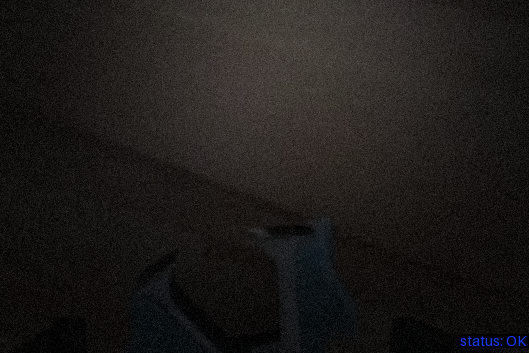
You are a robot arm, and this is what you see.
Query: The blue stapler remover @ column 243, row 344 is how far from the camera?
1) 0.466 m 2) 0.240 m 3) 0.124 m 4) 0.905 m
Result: 3
